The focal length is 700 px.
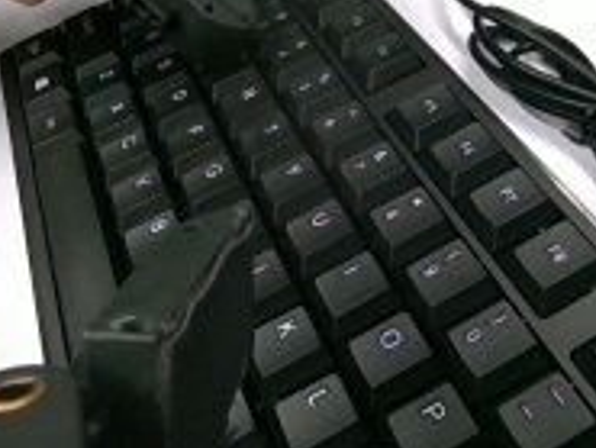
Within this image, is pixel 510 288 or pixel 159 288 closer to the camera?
pixel 159 288

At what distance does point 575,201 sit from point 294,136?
0.077 m

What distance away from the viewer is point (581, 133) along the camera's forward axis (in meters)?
0.185

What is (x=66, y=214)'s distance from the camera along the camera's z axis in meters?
0.205

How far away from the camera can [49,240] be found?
0.661 ft

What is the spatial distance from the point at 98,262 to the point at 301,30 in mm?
95

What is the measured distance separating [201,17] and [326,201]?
0.231ft

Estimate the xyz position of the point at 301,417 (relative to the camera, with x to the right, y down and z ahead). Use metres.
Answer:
(0.001, 0.039, 0.142)

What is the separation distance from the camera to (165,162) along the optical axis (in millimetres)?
209

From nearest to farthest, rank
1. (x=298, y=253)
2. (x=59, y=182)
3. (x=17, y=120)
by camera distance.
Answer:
1. (x=298, y=253)
2. (x=59, y=182)
3. (x=17, y=120)

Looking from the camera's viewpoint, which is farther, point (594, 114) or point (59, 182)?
point (59, 182)

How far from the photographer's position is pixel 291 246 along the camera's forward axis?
0.563 feet

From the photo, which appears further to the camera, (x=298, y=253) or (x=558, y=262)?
(x=298, y=253)

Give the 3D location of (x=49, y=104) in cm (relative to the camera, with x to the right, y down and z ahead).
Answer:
(-8.0, -3.9, 23.9)

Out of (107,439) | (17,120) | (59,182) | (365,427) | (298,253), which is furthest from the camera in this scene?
(17,120)

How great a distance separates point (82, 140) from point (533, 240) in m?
0.143

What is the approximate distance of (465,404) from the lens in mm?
138

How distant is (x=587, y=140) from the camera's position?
184mm

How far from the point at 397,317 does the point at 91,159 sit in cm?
11.7

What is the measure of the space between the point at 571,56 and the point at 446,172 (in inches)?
2.52

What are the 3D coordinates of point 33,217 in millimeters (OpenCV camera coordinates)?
(-75, -2, 212)

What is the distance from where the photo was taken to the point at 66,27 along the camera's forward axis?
0.882 feet

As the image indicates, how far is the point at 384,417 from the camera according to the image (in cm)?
13.7
